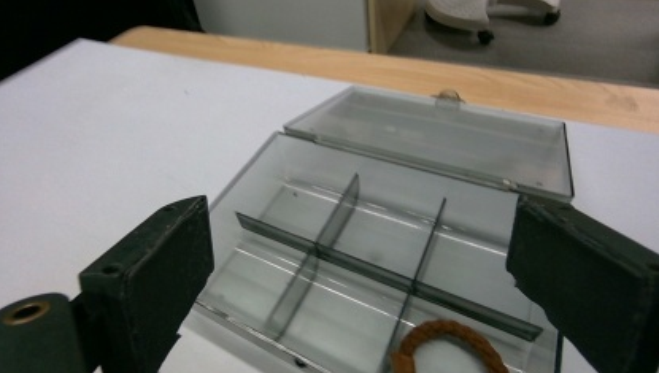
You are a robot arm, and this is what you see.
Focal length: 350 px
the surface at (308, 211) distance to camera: 0.244 m
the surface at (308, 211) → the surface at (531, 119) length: 0.194 m
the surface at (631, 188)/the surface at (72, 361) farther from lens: the surface at (631, 188)
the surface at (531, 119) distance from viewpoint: 0.277 m
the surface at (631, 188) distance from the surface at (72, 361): 0.295 m
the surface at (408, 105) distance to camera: 0.310 m
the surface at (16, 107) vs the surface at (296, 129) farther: the surface at (16, 107)
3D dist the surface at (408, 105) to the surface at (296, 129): 0.122 m
